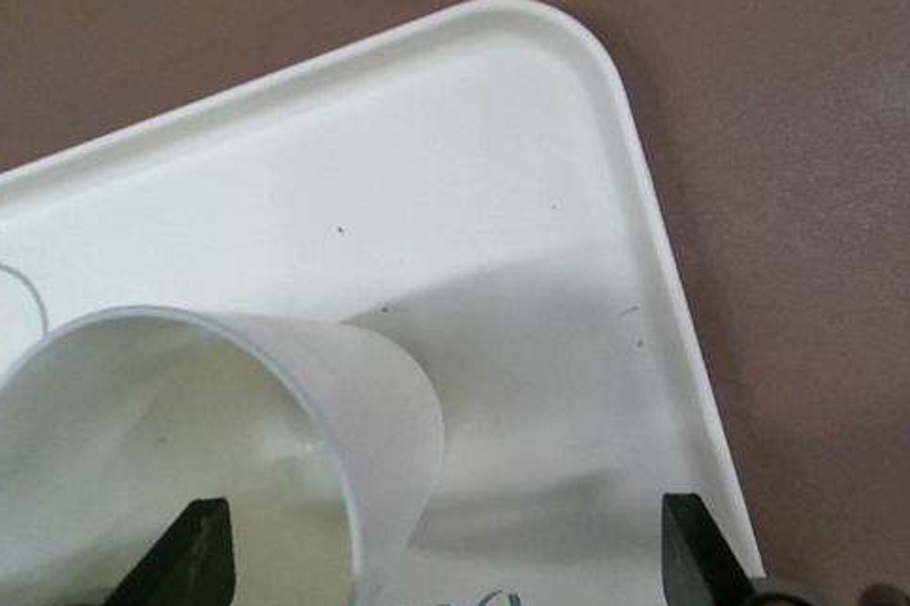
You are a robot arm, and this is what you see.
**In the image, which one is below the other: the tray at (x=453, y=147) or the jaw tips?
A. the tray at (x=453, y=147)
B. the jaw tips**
B

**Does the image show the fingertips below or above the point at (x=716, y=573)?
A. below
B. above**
B

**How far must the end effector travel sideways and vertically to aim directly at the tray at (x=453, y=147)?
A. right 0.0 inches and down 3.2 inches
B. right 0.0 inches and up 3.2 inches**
B

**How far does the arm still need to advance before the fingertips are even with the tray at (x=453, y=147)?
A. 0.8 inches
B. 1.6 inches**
B

